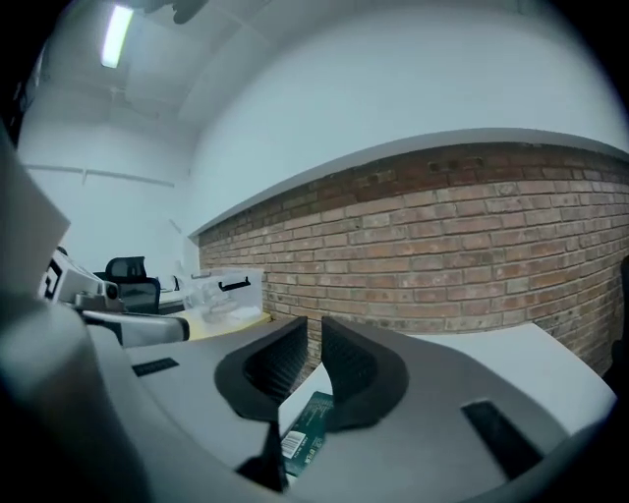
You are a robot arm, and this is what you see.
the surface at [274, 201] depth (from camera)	86.0 cm
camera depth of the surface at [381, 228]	54.8 cm
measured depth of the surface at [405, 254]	50.1 cm
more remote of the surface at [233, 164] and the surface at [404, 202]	the surface at [233, 164]
